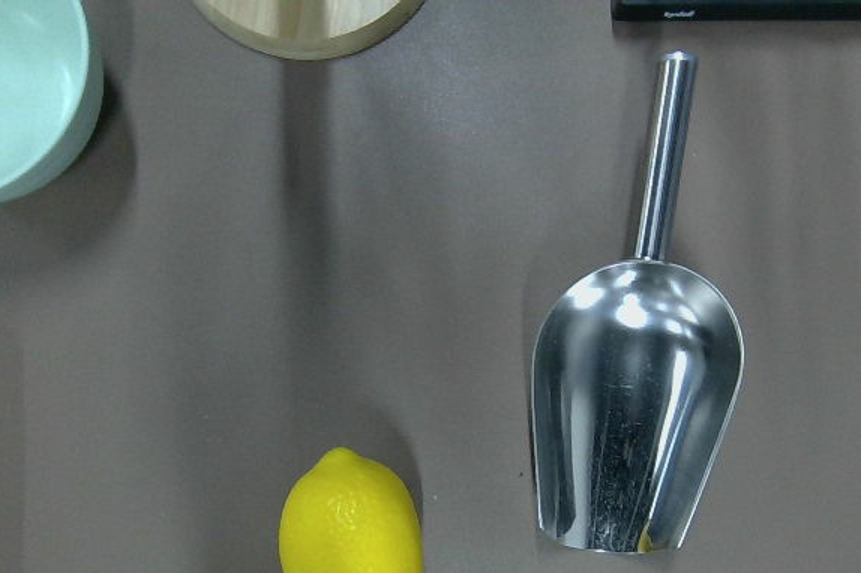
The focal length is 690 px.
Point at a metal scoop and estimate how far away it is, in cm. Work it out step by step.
Position in the image: (636, 363)
Endpoints: (576, 282), (740, 337)
Size in the image = sqrt((740 - 576)^2 + (337 - 282)^2) = 173 px
Actual size ≈ 7.9 cm
Depth = focal length * actual size / size in the image = 690 * 7.9 / 173 = 31.5 cm
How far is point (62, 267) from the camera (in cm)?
36.2
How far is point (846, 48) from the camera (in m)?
0.366
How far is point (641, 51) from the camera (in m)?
0.367
